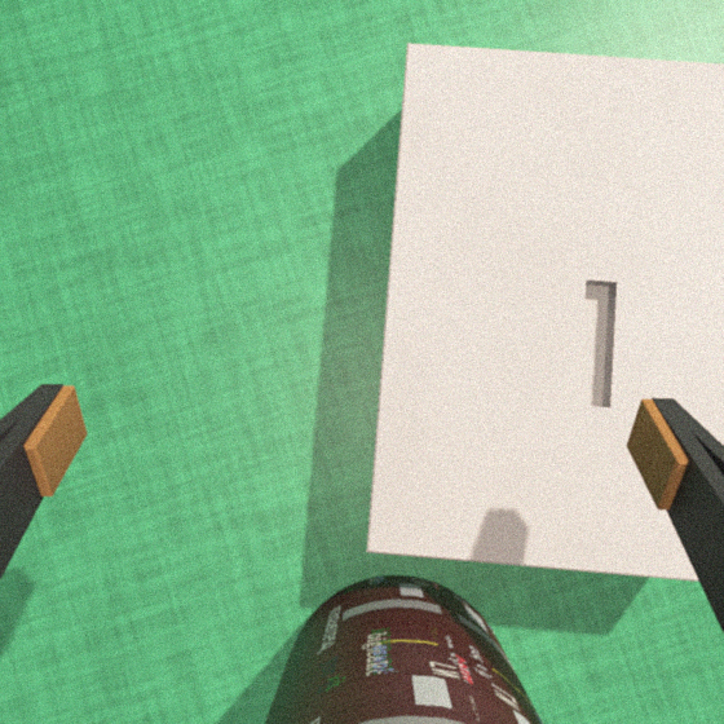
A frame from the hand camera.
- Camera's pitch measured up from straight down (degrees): 5°
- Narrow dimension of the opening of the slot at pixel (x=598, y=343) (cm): 0.8 cm
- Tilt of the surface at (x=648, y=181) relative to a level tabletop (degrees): 0°
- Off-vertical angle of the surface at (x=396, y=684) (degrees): 0°
